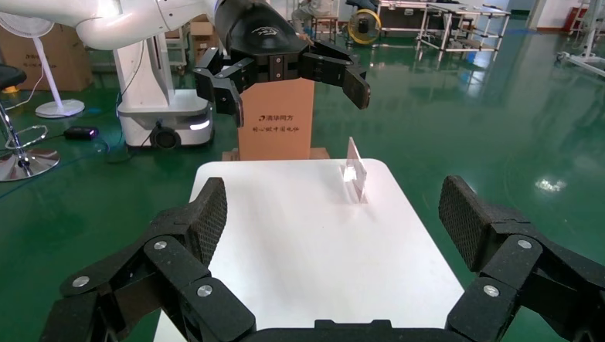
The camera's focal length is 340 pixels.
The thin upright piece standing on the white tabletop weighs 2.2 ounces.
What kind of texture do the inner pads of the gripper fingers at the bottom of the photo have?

A fine grid of small bumps

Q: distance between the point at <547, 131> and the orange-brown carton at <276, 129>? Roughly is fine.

2.2 m

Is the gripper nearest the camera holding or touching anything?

No, its fingers are open and it isn't holding or touching anything.

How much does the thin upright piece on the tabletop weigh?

2.2 ounces

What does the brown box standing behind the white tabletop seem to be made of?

Cardboard

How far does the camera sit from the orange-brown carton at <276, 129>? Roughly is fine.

1.7 m

